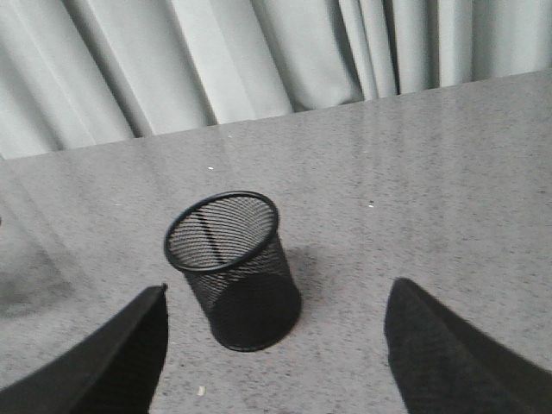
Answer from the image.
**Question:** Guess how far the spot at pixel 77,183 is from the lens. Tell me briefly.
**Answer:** Its depth is about 0.652 metres.

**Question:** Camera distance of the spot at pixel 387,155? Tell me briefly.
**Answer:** Roughly 0.514 metres.

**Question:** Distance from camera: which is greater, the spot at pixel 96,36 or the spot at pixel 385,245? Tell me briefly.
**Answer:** The more distant is the spot at pixel 96,36.

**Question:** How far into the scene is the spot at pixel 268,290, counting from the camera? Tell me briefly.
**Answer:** Depth: 0.313 metres.

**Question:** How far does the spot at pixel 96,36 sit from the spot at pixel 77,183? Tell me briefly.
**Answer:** Roughly 0.229 metres in a straight line.

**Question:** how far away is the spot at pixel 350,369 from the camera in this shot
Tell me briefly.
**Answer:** About 0.303 metres.

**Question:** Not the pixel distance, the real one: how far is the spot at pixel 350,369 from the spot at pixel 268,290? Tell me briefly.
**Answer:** About 0.080 metres apart.

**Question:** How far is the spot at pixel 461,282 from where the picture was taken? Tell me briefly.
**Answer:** Approximately 0.341 metres.

